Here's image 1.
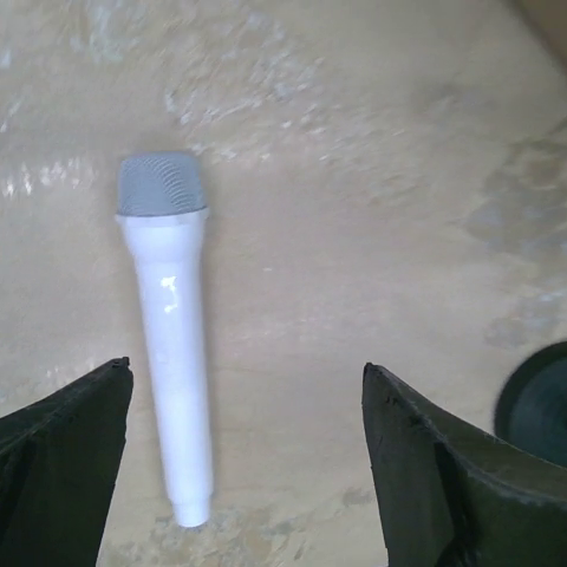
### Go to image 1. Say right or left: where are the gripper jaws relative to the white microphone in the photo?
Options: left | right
right

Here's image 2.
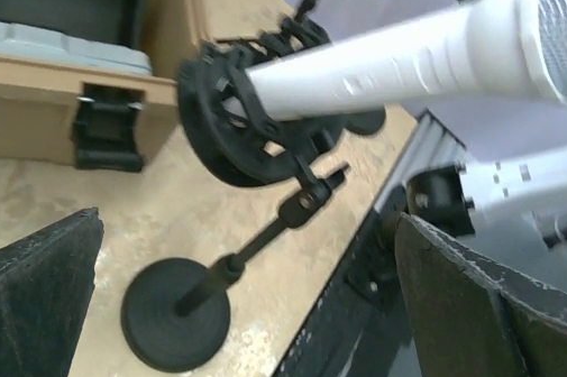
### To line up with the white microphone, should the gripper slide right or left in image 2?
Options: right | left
right

